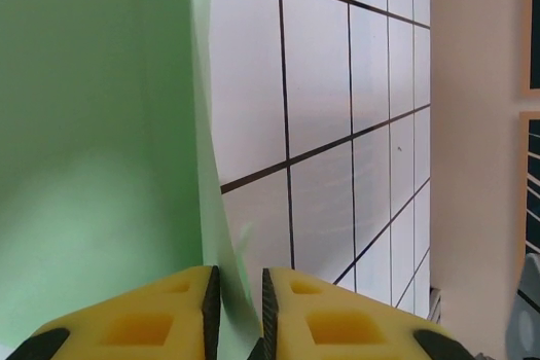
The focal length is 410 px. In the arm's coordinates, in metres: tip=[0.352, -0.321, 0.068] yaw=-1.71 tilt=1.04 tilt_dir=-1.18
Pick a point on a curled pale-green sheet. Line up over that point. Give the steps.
Curled pale-green sheet: at (67, 181)
Spot straight below the gripper: (88, 246)
Error right in the picture ≈ -0.008 m
Error up in the picture ≈ 0.021 m
Picture right, in the arm's axes = (cos(yaw), sin(yaw)) = (cos(-1.71), sin(-1.71)) = (-0.139, -0.990)
Picture up, in the arm's axes = (-sin(yaw), cos(yaw)) = (0.990, -0.139)
Move = error right × picture right + error up × picture up = -0.008 × (-0.139, -0.990) + 0.021 × (0.990, -0.139) = (0.022, 0.005) m
New position = tip + move = (0.352, -0.321) + (0.022, 0.005) = (0.374, -0.316) m
Distance to move = √(0.022² + 0.005²) = 0.023 m
Lined up before moving (within 0.02 m)? 0.023 ≥ 0.02, so no
